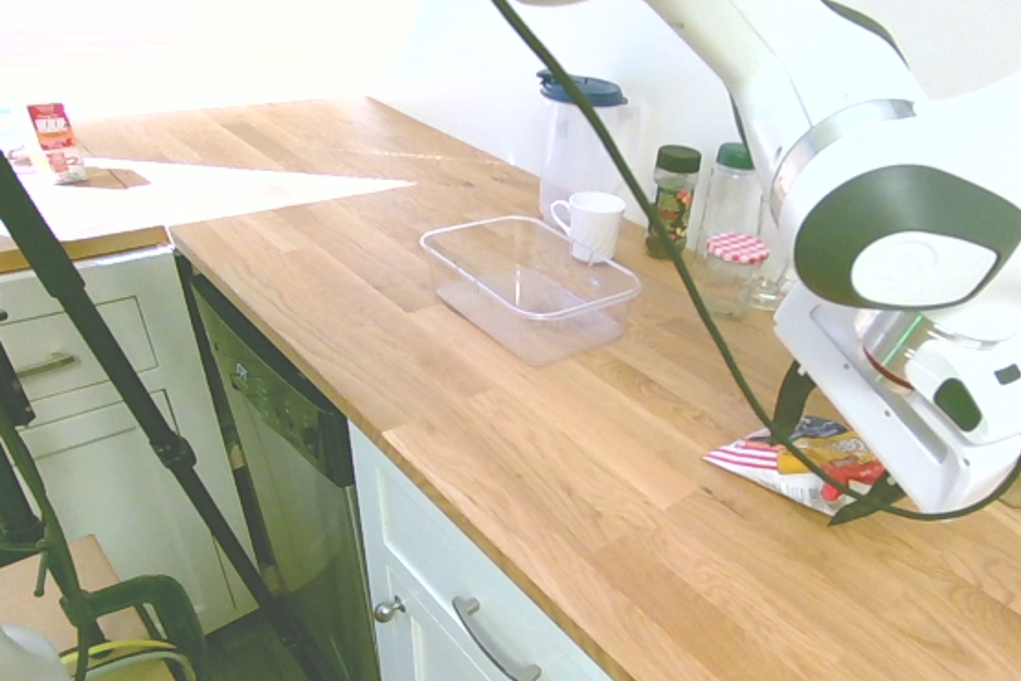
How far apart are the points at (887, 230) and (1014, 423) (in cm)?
16.0
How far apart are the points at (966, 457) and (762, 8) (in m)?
0.277
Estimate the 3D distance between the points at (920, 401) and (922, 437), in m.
0.034
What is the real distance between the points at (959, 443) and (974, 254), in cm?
13.5
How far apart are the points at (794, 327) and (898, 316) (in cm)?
12.1
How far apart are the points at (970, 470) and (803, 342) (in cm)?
15.6
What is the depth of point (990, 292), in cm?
38.6
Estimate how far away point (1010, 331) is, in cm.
40.8
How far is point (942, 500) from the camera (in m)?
0.464
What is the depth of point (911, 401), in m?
0.469
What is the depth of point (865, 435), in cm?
50.9
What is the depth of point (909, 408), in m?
0.472
